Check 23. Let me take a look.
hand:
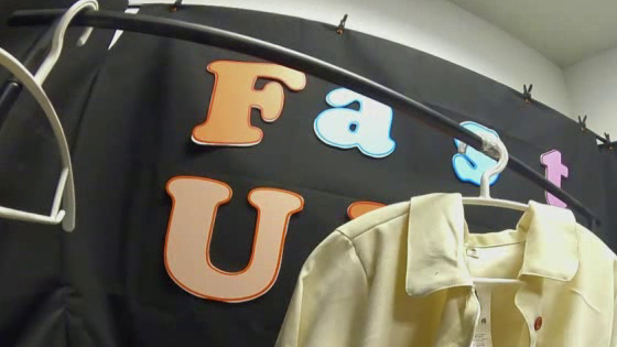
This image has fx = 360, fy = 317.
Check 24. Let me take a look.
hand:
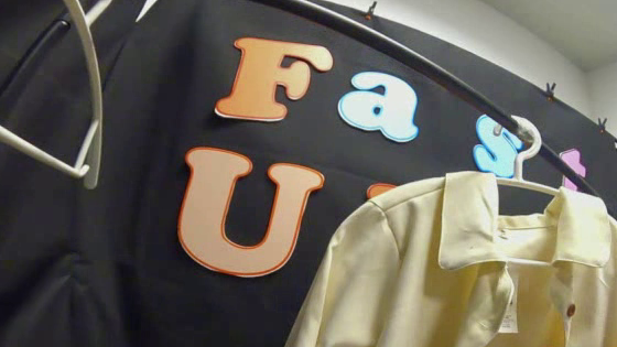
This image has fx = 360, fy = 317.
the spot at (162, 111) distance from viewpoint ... 86.2 cm.
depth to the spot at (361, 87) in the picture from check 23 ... 30.6 cm.
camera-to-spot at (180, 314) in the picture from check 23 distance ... 71.2 cm.
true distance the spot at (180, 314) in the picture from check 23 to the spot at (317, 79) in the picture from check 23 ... 79.0 cm.
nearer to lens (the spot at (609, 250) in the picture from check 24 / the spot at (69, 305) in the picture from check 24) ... The spot at (609, 250) in the picture from check 24.
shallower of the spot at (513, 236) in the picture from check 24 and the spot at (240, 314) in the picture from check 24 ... The spot at (513, 236) in the picture from check 24.
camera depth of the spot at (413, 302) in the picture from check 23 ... 33.2 cm.
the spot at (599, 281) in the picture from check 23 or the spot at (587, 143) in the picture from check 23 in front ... The spot at (599, 281) in the picture from check 23.
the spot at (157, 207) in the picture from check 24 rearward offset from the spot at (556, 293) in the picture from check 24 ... 50.1 cm.
